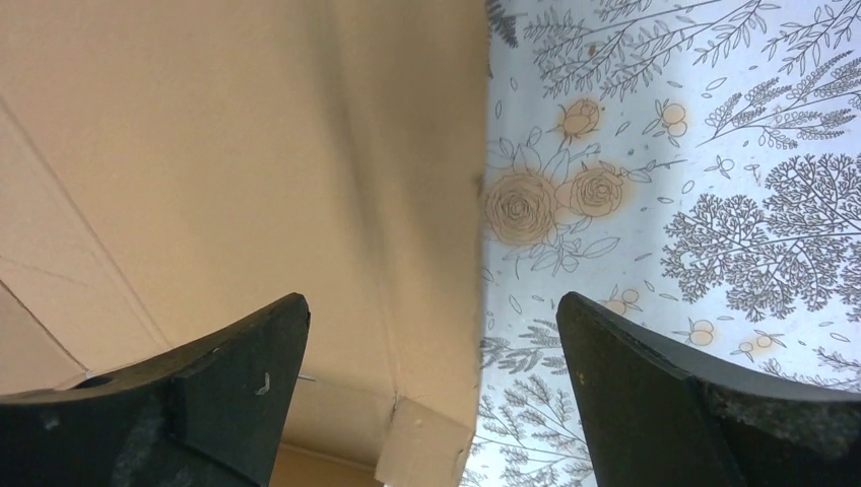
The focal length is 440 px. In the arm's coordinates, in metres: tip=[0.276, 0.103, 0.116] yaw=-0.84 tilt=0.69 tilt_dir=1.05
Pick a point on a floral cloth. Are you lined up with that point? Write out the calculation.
Floral cloth: pixel (671, 202)
Going straight down, the gripper lands at: (484, 237)
Gap right in the picture ≈ 0.098 m
Gap up in the picture ≈ 0.022 m
Picture right, in the arm's axes = (cos(yaw), sin(yaw)) = (cos(-0.84), sin(-0.84)) = (0.667, -0.745)
Picture up, in the arm's axes = (-sin(yaw), cos(yaw)) = (0.745, 0.667)
Move = gap right · picture right + gap up · picture up = 0.098 · (0.667, -0.745) + 0.022 · (0.745, 0.667) = (0.082, -0.058) m
Goal = tip + move = (0.276, 0.103) + (0.082, -0.058) = (0.358, 0.045) m
Distance to move = √(0.082² + (-0.058)²) = 0.100 m
Lined up (within 0.02 m)? 0.100 ≥ 0.02, so no
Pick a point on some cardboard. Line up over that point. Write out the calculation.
Cardboard: pixel (252, 134)
Going straight down, the gripper lands at: (484, 237)
Gap right in the picture ≈ -0.126 m
Gap up in the picture ≈ 0.060 m
Picture right, in the arm's axes = (cos(yaw), sin(yaw)) = (cos(-0.84), sin(-0.84)) = (0.667, -0.745)
Picture up, in the arm's axes = (-sin(yaw), cos(yaw)) = (0.745, 0.667)
Move = gap right · picture right + gap up · picture up = -0.126 · (0.667, -0.745) + 0.060 · (0.745, 0.667) = (-0.039, 0.134) m
Goal = tip + move = (0.276, 0.103) + (-0.039, 0.134) = (0.237, 0.237) m
Distance to move = √((-0.039)² + 0.134²) = 0.140 m
Lined up already (within 0.02 m)? 0.140 ≥ 0.02, so no
